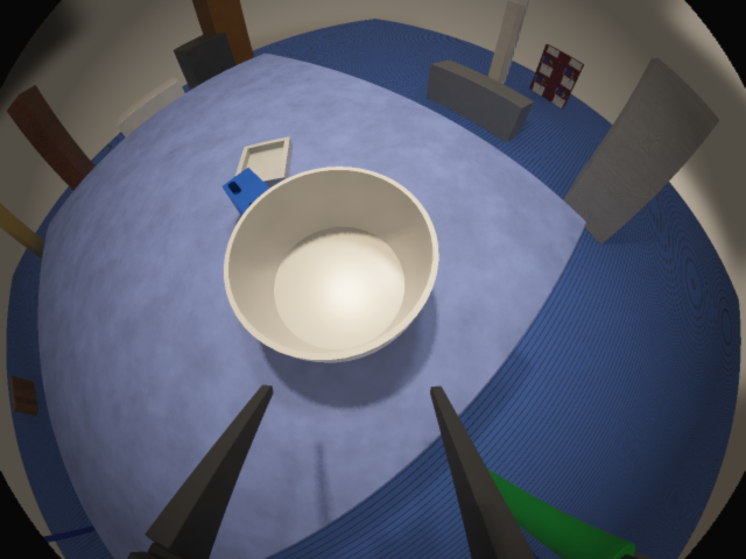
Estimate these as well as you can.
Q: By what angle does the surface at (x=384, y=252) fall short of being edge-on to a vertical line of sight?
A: approximately 89 degrees
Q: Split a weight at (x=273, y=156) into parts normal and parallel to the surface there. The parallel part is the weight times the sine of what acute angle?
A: approximately 0 degrees
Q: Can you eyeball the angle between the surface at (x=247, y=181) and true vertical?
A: approximately 90 degrees
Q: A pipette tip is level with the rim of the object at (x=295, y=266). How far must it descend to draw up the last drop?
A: approximately 9 cm
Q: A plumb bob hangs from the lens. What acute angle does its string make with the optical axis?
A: approximately 23 degrees
